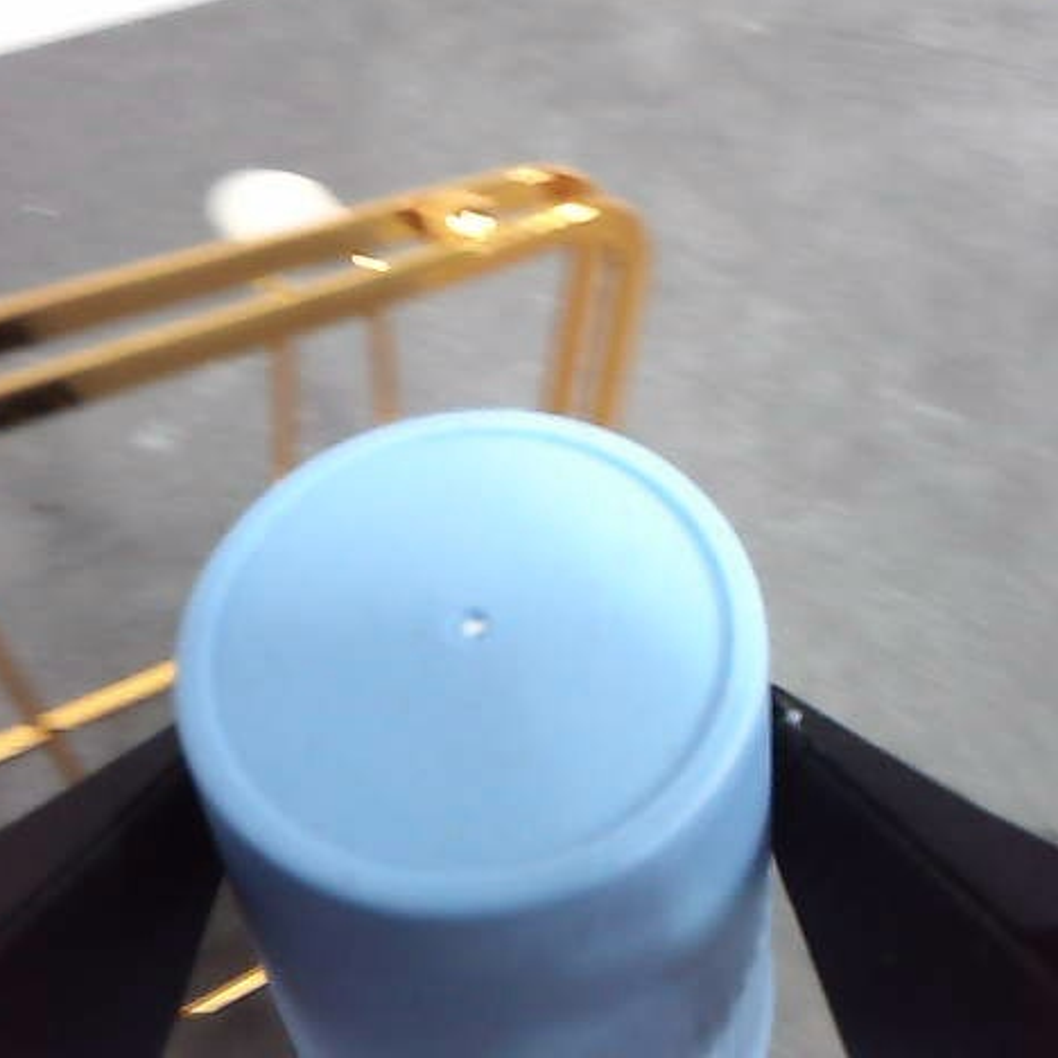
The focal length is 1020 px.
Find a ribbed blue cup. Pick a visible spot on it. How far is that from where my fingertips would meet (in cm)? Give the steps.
Where the fingertips would meet: pixel (498, 723), depth ≈ 13.3 cm
Ribbed blue cup: pixel (473, 697), depth ≈ 8.8 cm
Ahead = object depth − fingertip depth = 8.8 − 13.3 = -4.5 cm
Right of the fingertips ≈ -0.2 cm
Down from the fingertips ≈ -1.1 cm
Distance = √(ahead² + right² + down²) = √((-4.5)² + (-0.2)² + (-1.1)²) = 4.6 cm
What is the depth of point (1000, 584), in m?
0.316
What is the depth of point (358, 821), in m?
0.082
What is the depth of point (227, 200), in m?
0.423
